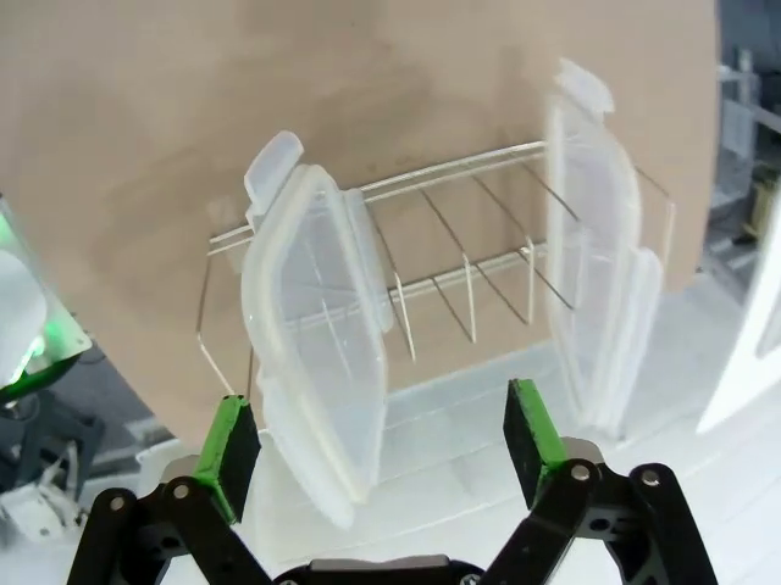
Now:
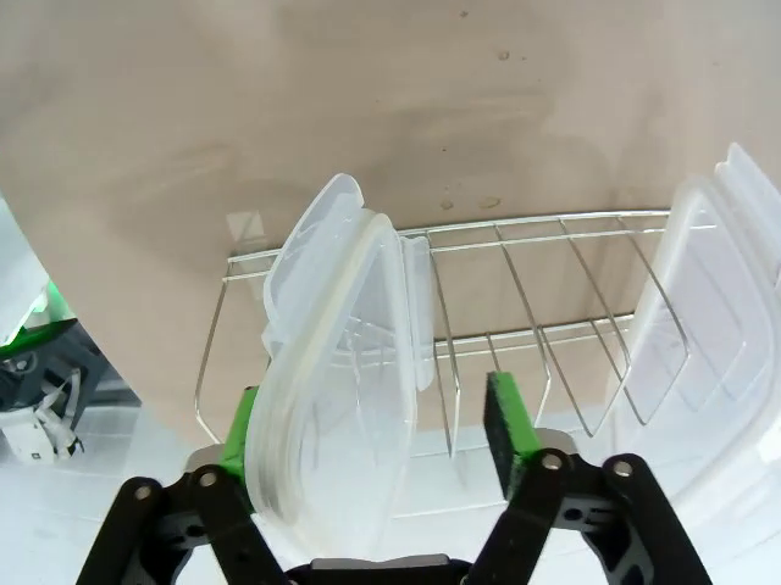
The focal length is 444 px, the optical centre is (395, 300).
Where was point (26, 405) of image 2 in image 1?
[27, 482]
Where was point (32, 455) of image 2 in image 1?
[40, 531]
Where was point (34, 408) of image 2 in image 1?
[36, 484]
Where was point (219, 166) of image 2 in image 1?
[194, 163]
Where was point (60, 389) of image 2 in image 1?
[57, 465]
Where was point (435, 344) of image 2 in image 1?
[388, 291]
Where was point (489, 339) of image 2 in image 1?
[434, 280]
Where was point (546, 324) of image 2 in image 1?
[479, 260]
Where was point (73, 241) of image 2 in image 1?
[78, 250]
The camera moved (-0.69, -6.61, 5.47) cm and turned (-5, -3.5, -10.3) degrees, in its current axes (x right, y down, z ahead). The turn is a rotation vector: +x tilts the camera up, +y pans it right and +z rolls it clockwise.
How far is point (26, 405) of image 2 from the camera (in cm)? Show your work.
Match in image 1: (27, 482)
Lens distortion: too large to triangulate
Estimated depth ≈ 126.3 cm
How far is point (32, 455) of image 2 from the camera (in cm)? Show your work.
Match in image 1: (40, 531)
Lens distortion: too large to triangulate
Estimated depth ≈ 132.3 cm
